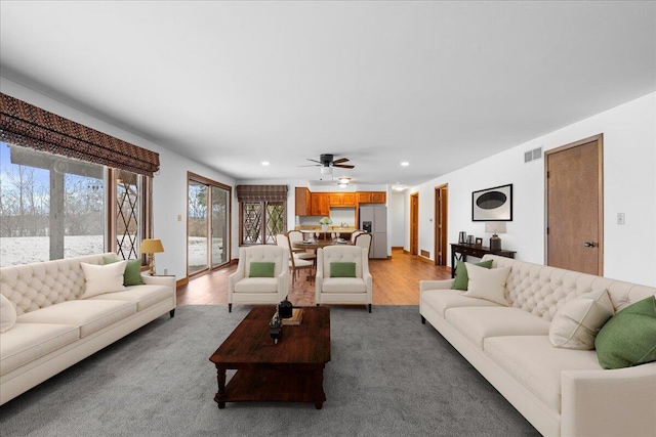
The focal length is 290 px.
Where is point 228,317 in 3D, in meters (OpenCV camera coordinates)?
(-1.27, 1.27, 3.64)

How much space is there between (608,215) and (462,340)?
7.92 feet

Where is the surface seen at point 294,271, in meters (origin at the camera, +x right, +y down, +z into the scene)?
(-0.66, 1.05, 5.62)

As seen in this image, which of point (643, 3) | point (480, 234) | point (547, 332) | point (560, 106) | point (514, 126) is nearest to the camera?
point (643, 3)

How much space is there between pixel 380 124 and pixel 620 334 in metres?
2.98

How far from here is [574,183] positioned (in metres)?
3.69

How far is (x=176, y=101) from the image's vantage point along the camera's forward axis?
301 centimetres

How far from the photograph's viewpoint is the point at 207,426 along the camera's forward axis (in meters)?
1.72

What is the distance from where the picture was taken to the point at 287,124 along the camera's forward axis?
3.68 meters

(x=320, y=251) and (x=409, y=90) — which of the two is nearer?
(x=409, y=90)

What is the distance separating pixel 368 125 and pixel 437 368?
9.36ft

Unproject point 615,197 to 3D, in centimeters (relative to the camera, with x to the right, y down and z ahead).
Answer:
(315, -24, 313)

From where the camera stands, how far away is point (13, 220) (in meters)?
2.78

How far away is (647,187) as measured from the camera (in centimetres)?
282

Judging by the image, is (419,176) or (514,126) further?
(419,176)

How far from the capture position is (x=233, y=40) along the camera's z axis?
197cm

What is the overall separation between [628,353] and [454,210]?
5.84m

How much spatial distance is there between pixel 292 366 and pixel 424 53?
240cm

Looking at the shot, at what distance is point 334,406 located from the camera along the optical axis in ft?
6.23

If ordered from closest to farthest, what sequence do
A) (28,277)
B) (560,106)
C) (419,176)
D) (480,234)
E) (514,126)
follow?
1. (28,277)
2. (560,106)
3. (514,126)
4. (480,234)
5. (419,176)

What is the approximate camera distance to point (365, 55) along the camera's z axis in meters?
2.16

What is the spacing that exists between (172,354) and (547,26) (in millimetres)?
3865
